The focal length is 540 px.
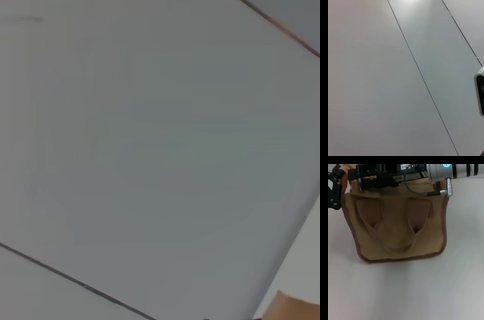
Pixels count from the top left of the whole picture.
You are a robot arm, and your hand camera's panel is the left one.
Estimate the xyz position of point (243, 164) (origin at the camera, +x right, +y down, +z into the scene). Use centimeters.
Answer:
(10.9, 0.6, 70.7)

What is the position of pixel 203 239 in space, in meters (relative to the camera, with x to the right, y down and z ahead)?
(0.056, 0.102, 0.700)

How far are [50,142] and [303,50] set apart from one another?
0.347m

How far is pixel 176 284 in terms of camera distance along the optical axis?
0.695 meters

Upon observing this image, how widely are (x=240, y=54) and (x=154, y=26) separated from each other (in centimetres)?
11.7

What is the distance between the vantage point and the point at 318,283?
62.2cm

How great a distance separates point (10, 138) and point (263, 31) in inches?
13.43

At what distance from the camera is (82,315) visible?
2.189 ft

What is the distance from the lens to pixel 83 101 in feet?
2.139

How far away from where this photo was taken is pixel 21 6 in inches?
24.79

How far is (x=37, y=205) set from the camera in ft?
2.120

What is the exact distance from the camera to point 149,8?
2.176ft

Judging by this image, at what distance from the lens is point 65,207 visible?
25.77 inches

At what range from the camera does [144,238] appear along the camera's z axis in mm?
681

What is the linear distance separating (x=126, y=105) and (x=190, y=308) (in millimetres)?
271

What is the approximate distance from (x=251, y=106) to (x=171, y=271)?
23.6cm

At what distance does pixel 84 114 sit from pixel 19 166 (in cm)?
9.4

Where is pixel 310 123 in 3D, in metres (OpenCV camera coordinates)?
(0.203, -0.050, 0.726)
